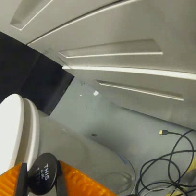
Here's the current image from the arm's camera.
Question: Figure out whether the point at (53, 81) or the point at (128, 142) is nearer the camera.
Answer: The point at (128, 142)

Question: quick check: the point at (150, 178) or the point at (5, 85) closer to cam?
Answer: The point at (150, 178)

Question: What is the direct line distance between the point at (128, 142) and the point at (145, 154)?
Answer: 7.1 cm

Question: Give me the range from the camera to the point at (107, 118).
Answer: 52.5 cm

